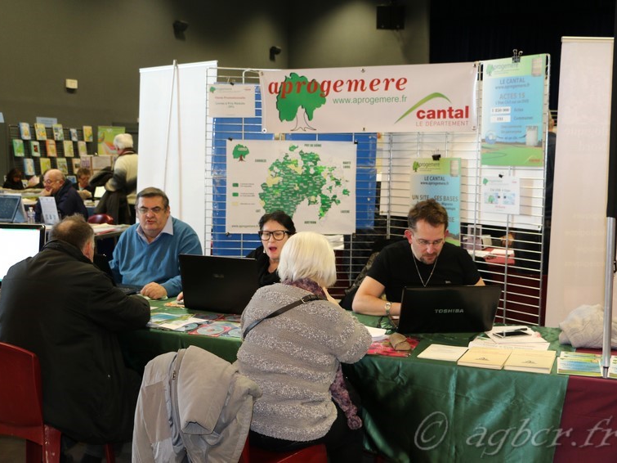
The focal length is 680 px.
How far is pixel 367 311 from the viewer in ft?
10.4

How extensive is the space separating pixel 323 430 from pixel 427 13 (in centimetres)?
1172

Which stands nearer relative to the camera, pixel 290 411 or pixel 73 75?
pixel 290 411

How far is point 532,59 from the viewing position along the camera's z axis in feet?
12.4

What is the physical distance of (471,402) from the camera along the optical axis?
2379 mm

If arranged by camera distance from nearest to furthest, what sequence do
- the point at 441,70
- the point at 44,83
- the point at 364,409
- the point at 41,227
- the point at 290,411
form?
the point at 290,411 < the point at 364,409 < the point at 41,227 < the point at 441,70 < the point at 44,83

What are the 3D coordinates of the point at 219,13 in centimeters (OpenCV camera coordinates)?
(-165, -403, 1264)

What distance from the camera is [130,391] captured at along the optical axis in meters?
2.77

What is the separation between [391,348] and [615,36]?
1.34 meters

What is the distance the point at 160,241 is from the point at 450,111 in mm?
1897

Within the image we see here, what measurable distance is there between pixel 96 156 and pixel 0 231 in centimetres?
681

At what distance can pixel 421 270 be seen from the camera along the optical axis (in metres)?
3.31

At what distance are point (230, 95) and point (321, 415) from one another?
2.90 meters

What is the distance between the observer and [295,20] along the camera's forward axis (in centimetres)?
1420

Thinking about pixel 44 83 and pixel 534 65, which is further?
pixel 44 83

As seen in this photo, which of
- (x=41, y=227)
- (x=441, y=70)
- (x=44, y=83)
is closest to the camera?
(x=41, y=227)

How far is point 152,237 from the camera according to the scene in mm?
3886

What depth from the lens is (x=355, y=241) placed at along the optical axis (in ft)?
15.3

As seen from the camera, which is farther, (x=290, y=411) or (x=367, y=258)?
(x=367, y=258)

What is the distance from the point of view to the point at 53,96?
9.76m

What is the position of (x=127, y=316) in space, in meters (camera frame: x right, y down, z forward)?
(-0.72, 0.34, 2.73)

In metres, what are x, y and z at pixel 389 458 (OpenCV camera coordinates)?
(0.31, 0.86, 2.59)

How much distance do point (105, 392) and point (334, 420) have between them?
93 cm
